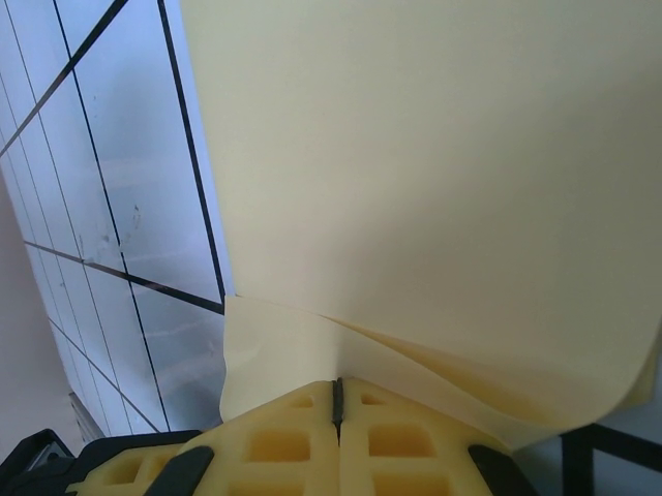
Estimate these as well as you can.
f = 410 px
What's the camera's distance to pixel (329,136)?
Somewhere near 77 mm.
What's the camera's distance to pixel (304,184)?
Somewhere near 86 mm.
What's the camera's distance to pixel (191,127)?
Somewhere near 115 mm.
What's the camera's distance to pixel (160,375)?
Somewhere near 205 mm.
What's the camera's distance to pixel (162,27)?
Somewhere near 112 mm.
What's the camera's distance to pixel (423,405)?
Somewhere near 76 mm.
